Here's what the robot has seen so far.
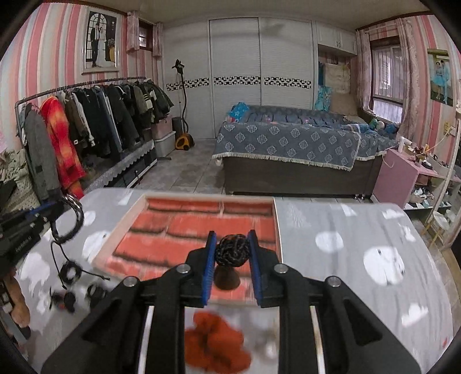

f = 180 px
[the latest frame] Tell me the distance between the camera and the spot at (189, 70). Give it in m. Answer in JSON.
{"value_m": 2.82}

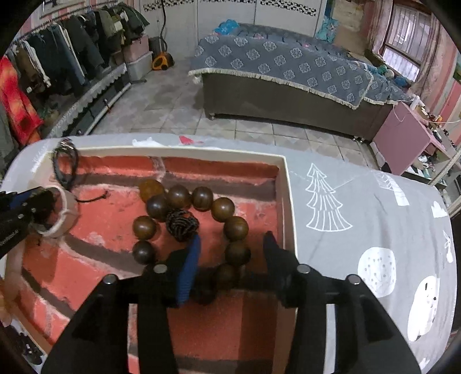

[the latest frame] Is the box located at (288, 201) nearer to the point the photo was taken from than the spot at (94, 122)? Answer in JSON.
{"value": true}

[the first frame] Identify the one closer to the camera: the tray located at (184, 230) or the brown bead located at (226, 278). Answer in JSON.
{"value": "brown bead"}

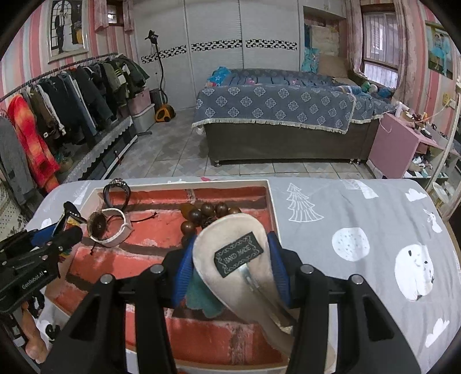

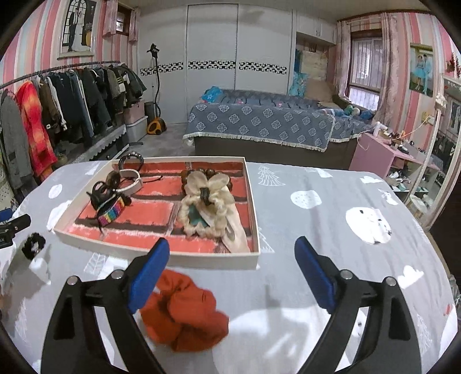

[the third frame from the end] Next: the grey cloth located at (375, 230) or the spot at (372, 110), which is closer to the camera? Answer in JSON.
{"value": "grey cloth located at (375, 230)"}

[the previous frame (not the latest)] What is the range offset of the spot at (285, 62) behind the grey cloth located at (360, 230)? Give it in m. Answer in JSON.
{"value_m": 2.26}

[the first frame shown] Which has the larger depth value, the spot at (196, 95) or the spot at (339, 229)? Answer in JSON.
{"value": "spot at (196, 95)"}

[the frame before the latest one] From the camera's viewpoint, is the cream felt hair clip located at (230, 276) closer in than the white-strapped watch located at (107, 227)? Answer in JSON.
{"value": true}

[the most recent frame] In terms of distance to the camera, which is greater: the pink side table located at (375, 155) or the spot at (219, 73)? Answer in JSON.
{"value": "spot at (219, 73)"}

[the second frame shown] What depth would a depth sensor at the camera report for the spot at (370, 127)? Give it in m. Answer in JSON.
{"value_m": 1.22}

